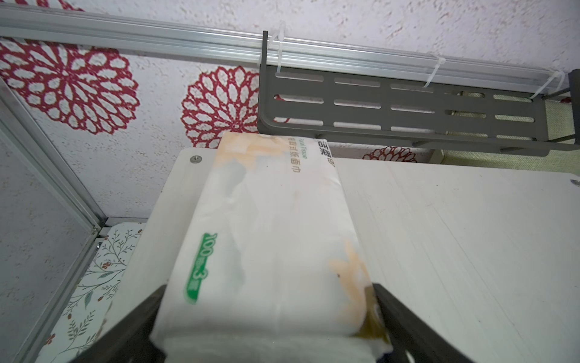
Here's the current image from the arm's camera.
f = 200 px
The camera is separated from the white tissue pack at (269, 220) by 0.10 metres.
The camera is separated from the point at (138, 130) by 0.40 metres.
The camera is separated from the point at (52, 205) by 0.44 metres.
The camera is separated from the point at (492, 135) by 0.30 metres.
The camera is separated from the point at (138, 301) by 0.13 metres.
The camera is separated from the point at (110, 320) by 0.12 metres.
